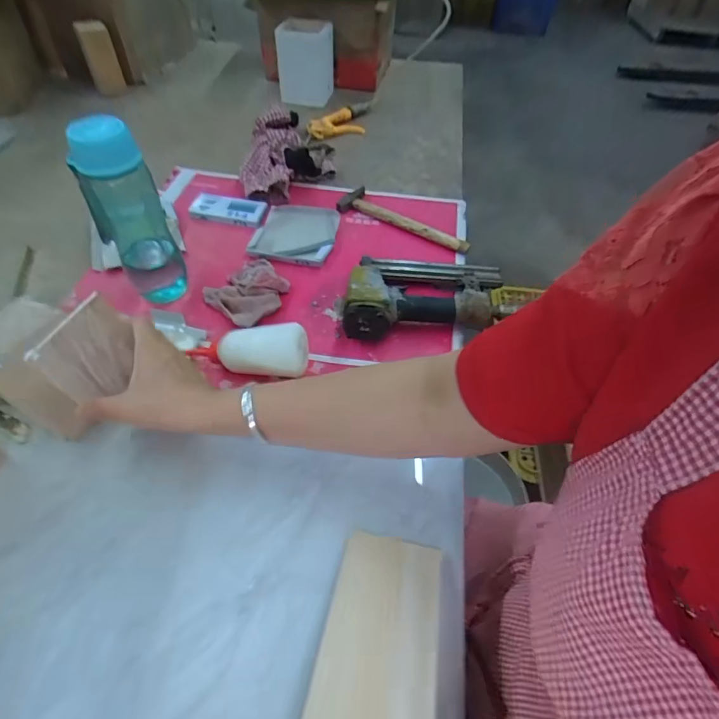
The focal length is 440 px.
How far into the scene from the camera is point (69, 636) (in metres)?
0.364

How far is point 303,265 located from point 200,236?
0.190 meters

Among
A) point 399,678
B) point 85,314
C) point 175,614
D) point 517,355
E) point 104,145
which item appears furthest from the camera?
point 104,145

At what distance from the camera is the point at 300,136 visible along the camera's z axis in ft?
2.996

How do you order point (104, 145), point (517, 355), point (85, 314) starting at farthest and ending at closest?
1. point (104, 145)
2. point (85, 314)
3. point (517, 355)

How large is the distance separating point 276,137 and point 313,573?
811 millimetres

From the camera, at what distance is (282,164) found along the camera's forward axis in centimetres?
80.7

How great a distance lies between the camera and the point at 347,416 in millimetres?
367

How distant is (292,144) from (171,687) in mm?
888

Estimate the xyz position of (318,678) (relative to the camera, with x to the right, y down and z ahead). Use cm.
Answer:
(-3.0, 23.0, 31.8)

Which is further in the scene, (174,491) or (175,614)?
(174,491)

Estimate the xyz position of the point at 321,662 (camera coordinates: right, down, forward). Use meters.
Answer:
(-0.028, 0.224, 0.326)

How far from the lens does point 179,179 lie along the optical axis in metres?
0.809

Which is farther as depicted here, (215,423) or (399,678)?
(215,423)

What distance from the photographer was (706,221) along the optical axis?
0.182m

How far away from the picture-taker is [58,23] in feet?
3.288

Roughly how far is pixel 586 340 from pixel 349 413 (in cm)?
19.1

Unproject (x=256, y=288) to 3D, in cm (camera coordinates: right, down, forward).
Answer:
(-14.4, -9.9, 61.7)

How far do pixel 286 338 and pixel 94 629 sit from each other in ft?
1.083

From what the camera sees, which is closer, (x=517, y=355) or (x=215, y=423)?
(x=517, y=355)

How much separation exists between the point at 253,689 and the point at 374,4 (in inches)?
49.29

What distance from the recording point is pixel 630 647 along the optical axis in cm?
20.4

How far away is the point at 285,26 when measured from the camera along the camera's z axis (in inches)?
39.11
